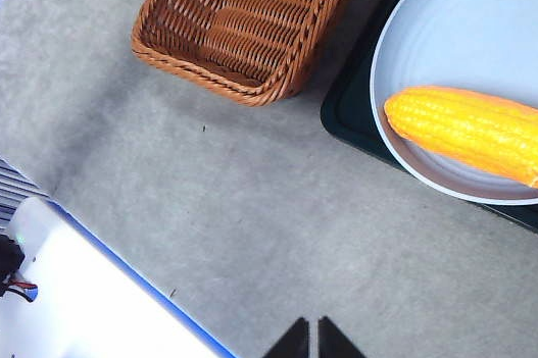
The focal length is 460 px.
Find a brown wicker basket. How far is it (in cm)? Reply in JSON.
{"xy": [236, 28], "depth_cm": 43.2}
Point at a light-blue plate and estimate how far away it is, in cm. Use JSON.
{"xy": [468, 38], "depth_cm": 34.0}
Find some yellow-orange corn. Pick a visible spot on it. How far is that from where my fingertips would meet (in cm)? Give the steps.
Where the fingertips would meet: at (315, 330), depth ≈ 12.3 cm
Yellow-orange corn: at (489, 136), depth ≈ 27.7 cm
Forward = object depth − fingertip depth = 27.7 − 12.3 = 15.4 cm
Right of the fingertips ≈ 10.6 cm
Down from the fingertips ≈ -8.0 cm
Total distance = √(forward² + right² + down²) = √(15.4² + 10.6² + (-8.0)²) = 20.3 cm
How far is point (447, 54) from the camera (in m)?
0.34
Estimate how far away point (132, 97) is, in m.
0.50
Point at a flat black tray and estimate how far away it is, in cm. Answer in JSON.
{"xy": [349, 110], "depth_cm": 37.2}
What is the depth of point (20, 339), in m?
0.48
